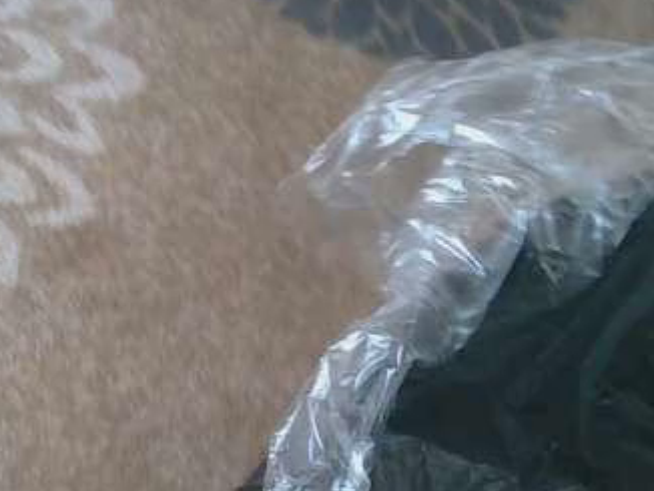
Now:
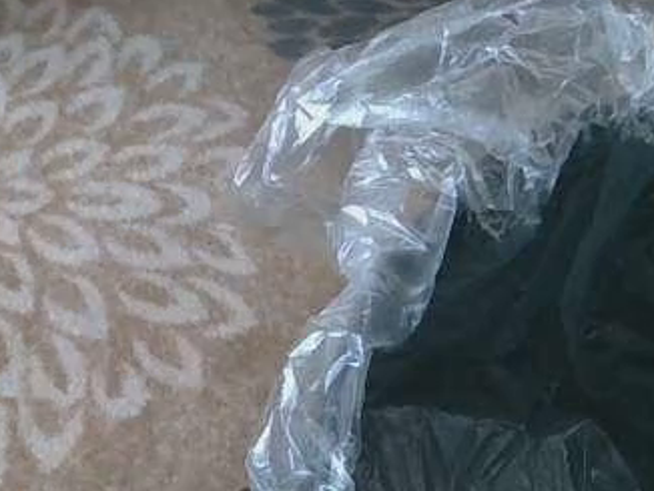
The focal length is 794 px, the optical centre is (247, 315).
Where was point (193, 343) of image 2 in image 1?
[12, 229]
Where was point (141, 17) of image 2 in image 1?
out of view
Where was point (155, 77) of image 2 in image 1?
out of view
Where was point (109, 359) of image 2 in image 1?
out of view
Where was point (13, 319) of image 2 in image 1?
out of view
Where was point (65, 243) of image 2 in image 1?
out of view
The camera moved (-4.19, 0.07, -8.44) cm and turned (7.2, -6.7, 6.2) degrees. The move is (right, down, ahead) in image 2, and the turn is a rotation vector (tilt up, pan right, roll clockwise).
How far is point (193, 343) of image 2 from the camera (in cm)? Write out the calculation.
Match in image 1: (12, 229)
Lens distortion: small
Corrected for the turn = (12, 229) rotated by (-7.2, 6.7, -6.2) degrees = (108, 350)
Parallax in x = 108 − 193 = -85 px
Pixels from centre = 108 − 247 = -139 px
Depth = (focal length × move right − pixels from centre × move ahead) ÷ parallax = (794 × (-4.19) − (-139) × (-8.44)) ÷ (-85) = (-3326.86 − 1173.16) ÷ (-85) = -4500.02 ÷ (-85) = 52.9 cm
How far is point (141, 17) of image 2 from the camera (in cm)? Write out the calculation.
Match in image 1: out of view, so can't triangulate
Depth ≈ 67.8 cm
